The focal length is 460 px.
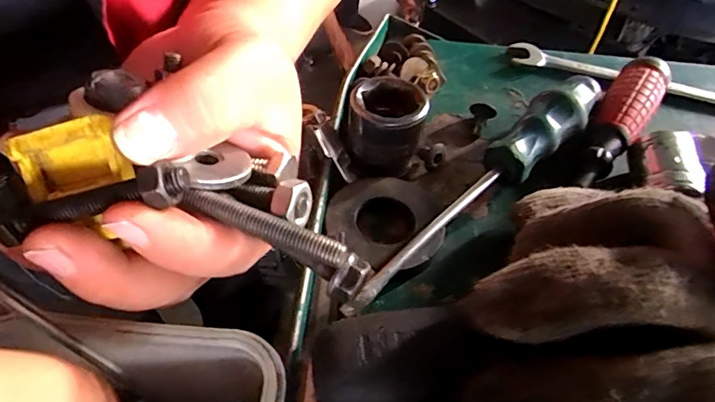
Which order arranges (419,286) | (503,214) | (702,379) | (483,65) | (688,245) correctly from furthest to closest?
(483,65) → (503,214) → (419,286) → (688,245) → (702,379)

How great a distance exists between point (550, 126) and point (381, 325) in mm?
133

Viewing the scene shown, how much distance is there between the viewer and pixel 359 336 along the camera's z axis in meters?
0.141

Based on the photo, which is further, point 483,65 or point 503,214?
point 483,65

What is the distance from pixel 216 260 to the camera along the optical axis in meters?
0.139

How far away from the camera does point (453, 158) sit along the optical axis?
0.231 metres

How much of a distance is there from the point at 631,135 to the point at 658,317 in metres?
0.132

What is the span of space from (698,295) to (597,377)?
0.035 m

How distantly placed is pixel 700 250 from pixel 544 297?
0.162 ft

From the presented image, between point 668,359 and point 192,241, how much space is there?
0.128 m

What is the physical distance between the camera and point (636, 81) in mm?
236

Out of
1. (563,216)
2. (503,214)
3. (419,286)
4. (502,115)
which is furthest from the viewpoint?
(502,115)

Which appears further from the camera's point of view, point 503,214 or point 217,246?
point 503,214

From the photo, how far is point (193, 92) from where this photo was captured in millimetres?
126

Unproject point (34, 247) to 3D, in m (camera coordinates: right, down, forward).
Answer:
(-0.084, 0.012, 0.119)

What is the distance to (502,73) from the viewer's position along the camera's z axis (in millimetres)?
284

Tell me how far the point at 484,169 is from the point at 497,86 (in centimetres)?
7.9

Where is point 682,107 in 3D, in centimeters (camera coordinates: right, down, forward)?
(18.8, -5.4, 26.4)

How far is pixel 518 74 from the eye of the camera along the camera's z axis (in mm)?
281

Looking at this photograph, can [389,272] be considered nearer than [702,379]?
No

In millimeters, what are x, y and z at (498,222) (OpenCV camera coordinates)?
(64, 10, 206)

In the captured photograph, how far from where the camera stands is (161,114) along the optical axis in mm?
125

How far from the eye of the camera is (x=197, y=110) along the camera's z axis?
0.127 metres
